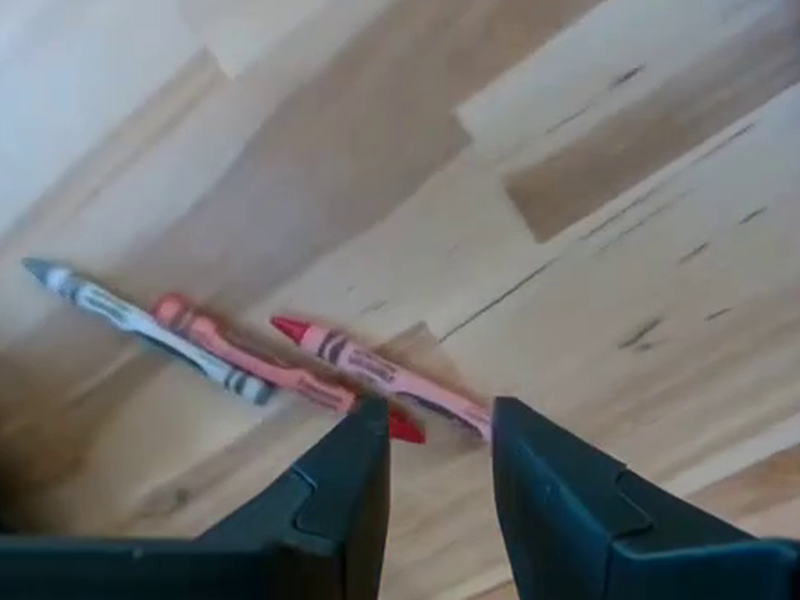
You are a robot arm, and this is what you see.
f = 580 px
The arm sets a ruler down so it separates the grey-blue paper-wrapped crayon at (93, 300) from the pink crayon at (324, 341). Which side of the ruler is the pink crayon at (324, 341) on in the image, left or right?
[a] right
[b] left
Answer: a
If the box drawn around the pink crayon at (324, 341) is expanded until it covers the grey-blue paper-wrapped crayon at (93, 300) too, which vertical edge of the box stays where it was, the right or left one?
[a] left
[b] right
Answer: b
